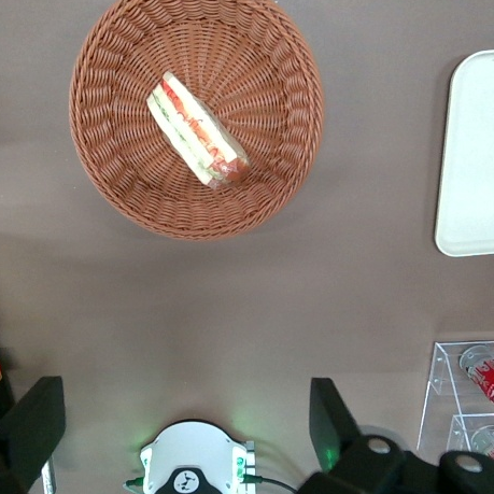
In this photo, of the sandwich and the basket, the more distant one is the basket.
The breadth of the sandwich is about 5 cm.
